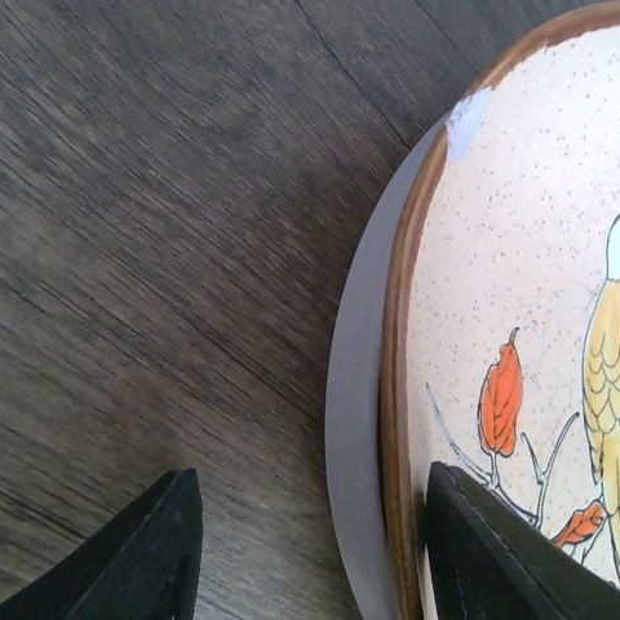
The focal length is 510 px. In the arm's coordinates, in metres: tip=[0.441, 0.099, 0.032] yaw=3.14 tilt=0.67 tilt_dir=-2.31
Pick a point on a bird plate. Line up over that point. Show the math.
Bird plate: at (550, 349)
Going straight down, the gripper lands at: (270, 473)
Error right in the picture ≈ 0.062 m
Error up in the picture ≈ 0.026 m
Picture right, in the arm's axes = (cos(yaw), sin(yaw)) = (cos(3.14), sin(3.14)) = (-1.000, 0.002)
Picture up, in the arm's axes = (-sin(yaw), cos(yaw)) = (-0.002, -1.000)
Move = error right × picture right + error up × picture up = 0.062 × (-1.000, 0.002) + 0.026 × (-0.002, -1.000) = (-0.062, -0.026) m
Target = tip + move = (0.441, 0.099) + (-0.062, -0.026) = (0.379, 0.073) m
Length of the move = √((-0.062)² + (-0.026)²) = 0.067 m
Lined up before the move (within 0.02 m)? 0.067 ≥ 0.02, so no
